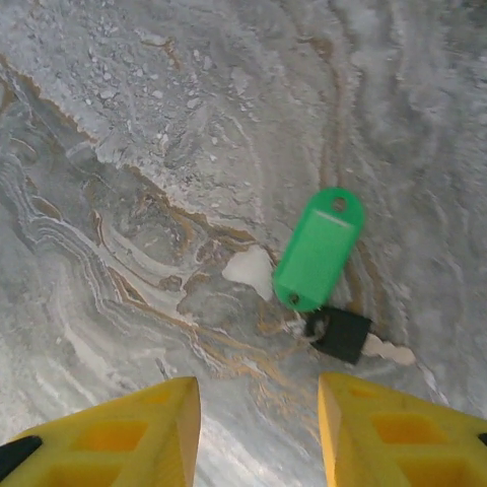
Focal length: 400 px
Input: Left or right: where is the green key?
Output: Right.
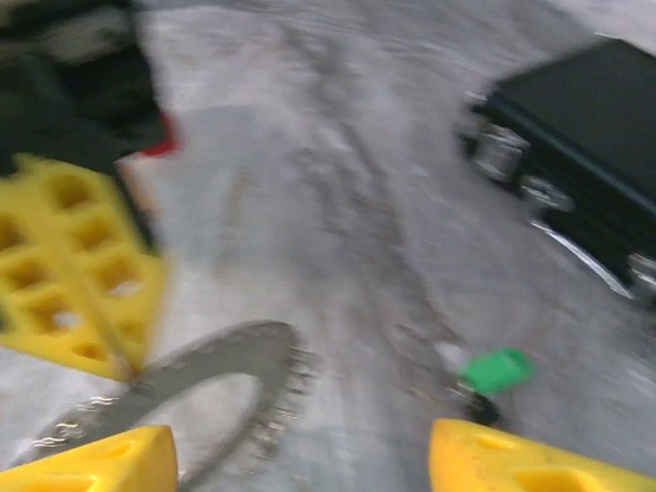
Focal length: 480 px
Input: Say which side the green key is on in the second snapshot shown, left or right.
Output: Right.
